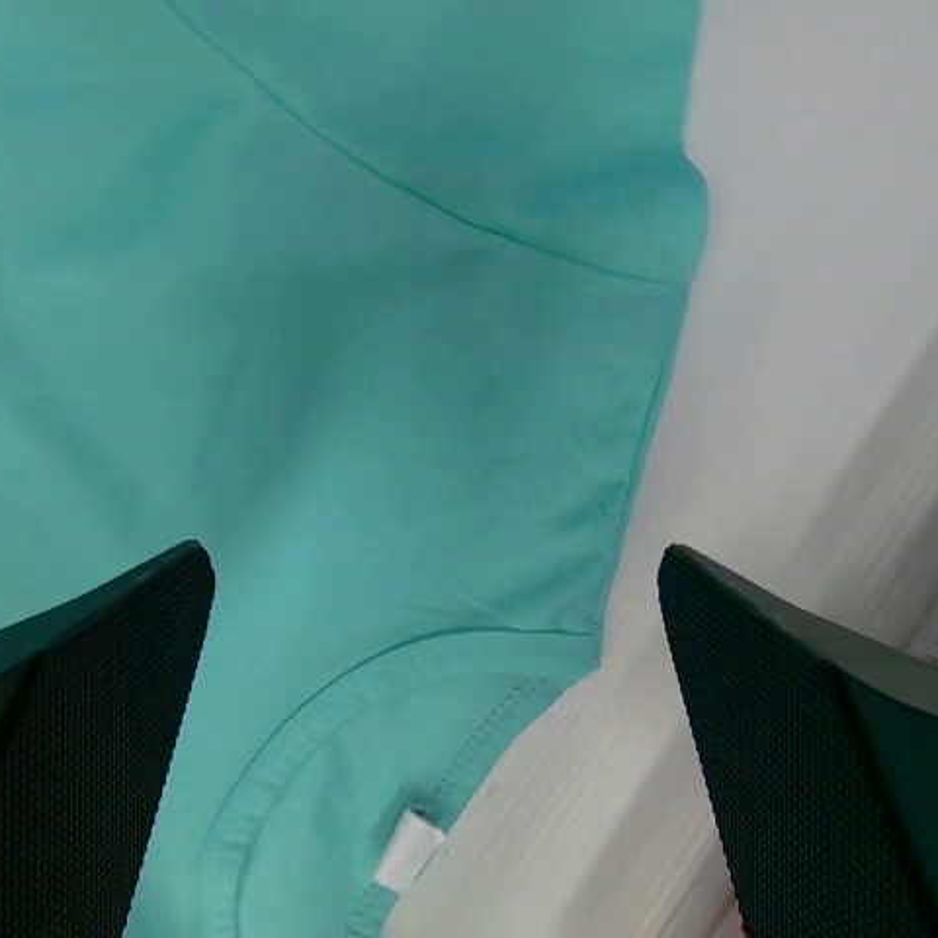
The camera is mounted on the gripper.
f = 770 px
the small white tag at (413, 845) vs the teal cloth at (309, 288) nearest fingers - The teal cloth
